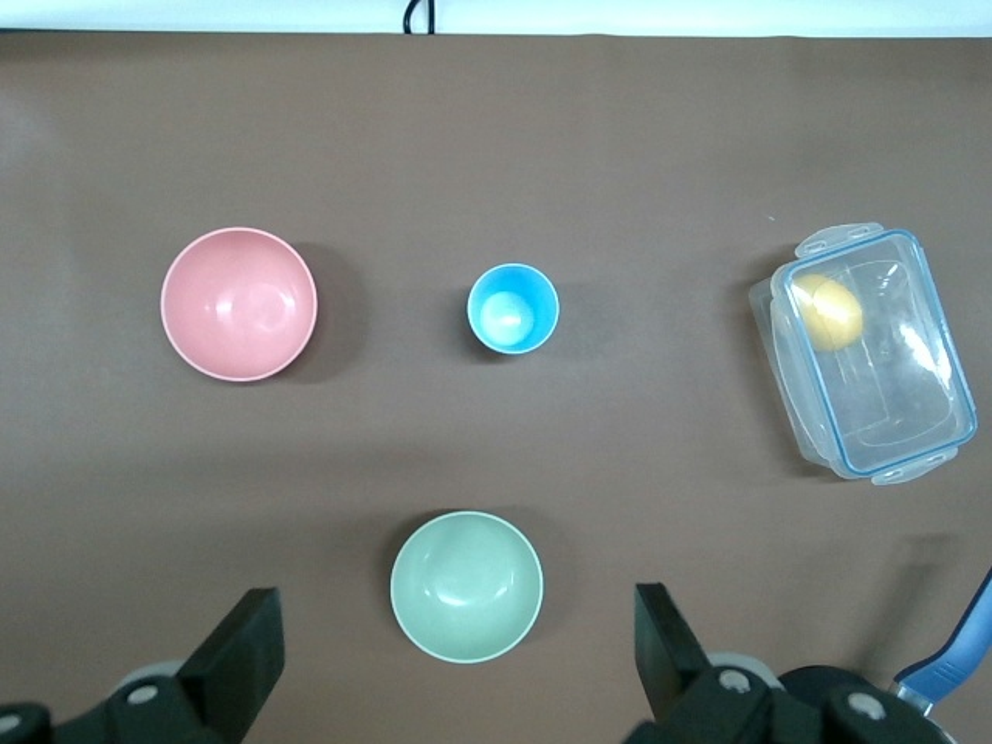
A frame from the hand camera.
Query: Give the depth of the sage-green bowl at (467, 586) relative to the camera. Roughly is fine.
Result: 57 centimetres
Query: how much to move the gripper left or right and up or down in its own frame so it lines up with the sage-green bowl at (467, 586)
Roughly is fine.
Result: left 2 centimetres, down 19 centimetres
